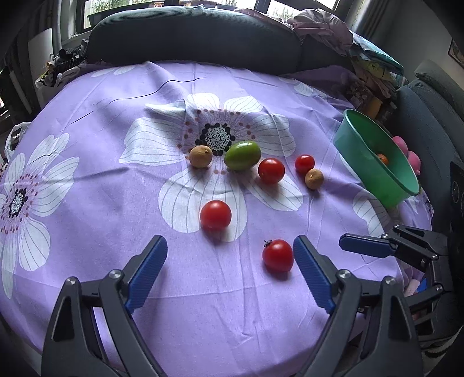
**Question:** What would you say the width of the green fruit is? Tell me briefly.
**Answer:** My estimate is 0.044 meters.

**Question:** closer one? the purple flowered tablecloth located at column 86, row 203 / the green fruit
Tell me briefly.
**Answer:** The nearer one is the purple flowered tablecloth.

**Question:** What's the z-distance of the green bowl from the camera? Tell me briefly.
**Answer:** The camera is 0.177 meters from the green bowl.

